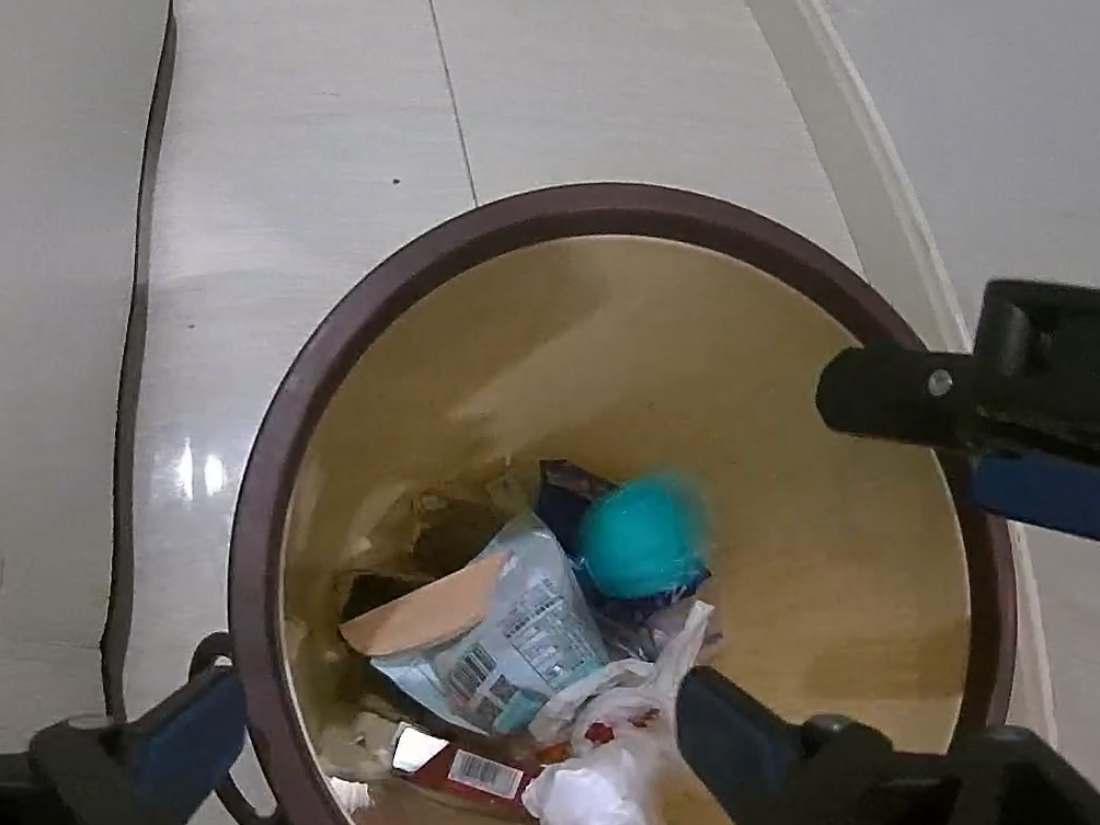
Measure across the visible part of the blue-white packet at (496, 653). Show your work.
Physical span ≈ 9.5 cm
Opposite edges: (437, 714), (574, 575)
Apparent span = √((574 − 437)² + (714 − 575)²) = 195 px
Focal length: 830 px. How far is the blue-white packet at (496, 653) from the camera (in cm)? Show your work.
Distance = focal length × physical span ÷ apparent span = 830 × 9.5 ÷ 195 = 40.4 cm
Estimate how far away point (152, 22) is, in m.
0.471
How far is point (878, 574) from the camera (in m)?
0.291
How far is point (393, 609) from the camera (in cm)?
39.0
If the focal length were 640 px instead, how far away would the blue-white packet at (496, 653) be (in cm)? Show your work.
Distance = focal length × physical span ÷ apparent span = 640 × 9.5 ÷ 195 = 31.2 cm
